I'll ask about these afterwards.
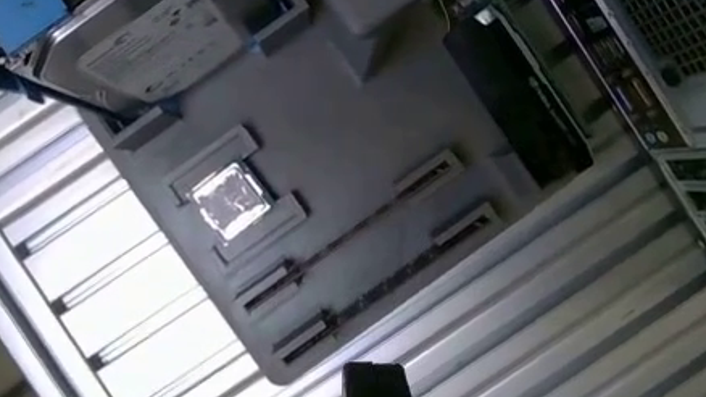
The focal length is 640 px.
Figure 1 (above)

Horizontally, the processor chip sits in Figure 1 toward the left.
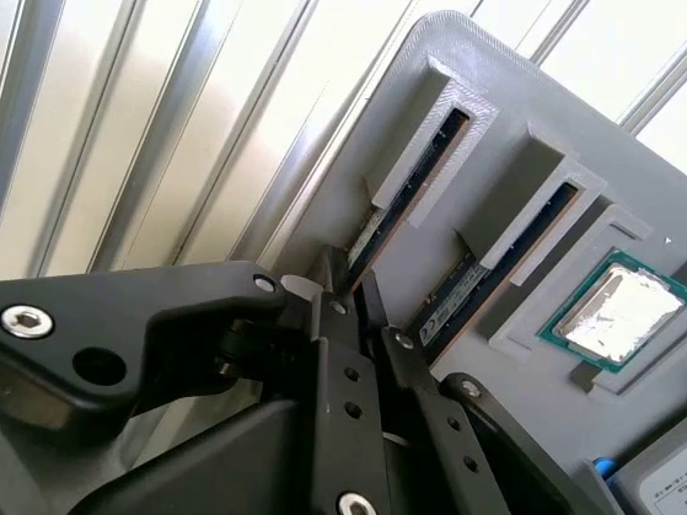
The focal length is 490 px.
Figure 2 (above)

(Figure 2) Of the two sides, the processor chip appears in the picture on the right.
